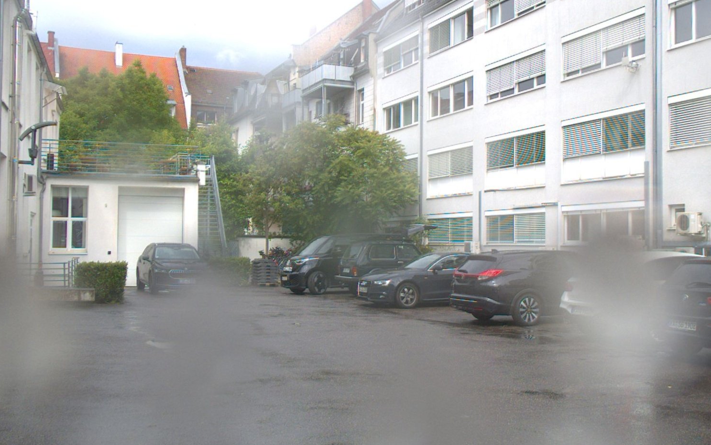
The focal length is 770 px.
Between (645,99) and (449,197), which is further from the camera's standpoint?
(449,197)

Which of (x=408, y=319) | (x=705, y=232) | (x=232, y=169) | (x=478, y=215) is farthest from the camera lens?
(x=232, y=169)

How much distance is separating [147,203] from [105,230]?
1.98m

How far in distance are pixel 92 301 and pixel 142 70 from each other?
47245 mm

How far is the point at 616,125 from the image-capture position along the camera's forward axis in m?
27.5

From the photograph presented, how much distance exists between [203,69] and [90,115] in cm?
2442

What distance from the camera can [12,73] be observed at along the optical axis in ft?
65.5

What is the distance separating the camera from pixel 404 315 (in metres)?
18.0

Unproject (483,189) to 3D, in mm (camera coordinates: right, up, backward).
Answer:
(5687, 1412, -34387)

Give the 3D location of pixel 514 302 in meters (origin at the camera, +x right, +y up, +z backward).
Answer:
(3.11, -1.49, -15.19)

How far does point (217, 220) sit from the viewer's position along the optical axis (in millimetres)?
40270

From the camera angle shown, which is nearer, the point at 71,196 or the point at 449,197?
the point at 71,196

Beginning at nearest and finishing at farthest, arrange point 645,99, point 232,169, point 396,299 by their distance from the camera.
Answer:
point 396,299, point 645,99, point 232,169

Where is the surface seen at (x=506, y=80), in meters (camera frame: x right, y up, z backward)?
(6.46, 5.79, -33.03)

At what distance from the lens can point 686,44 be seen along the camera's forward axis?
2405 centimetres

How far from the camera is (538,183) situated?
102 feet

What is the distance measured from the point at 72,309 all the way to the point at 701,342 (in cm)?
1308

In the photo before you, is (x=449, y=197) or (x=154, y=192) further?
(x=449, y=197)

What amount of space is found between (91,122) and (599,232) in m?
39.6

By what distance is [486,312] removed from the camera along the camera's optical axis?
611 inches

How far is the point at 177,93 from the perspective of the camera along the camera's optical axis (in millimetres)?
74104

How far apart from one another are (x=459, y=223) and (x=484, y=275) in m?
21.2

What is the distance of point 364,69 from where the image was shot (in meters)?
45.1
